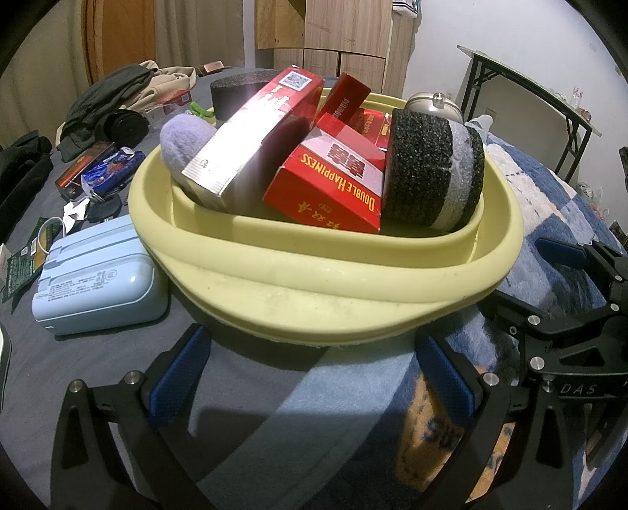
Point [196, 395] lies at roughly 9.0 centimeters from the camera.
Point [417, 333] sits 10.3 centimeters from the camera.
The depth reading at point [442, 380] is 7.8 centimeters.
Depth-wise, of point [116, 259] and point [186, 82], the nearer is point [116, 259].
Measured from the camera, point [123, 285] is 9.0 centimeters away.
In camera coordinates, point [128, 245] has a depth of 10.4 centimeters.
